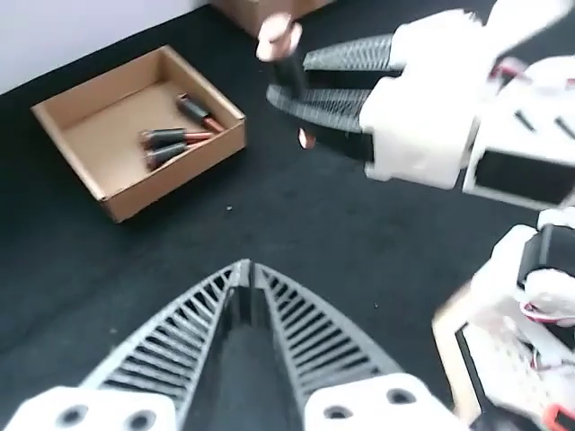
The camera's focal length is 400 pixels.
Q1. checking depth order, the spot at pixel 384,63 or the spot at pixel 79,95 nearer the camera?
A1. The spot at pixel 384,63.

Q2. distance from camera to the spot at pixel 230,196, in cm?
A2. Approx. 43.8 cm.

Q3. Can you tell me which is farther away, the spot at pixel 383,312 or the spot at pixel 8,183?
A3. The spot at pixel 8,183.

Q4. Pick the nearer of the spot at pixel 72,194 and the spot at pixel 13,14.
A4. The spot at pixel 72,194.

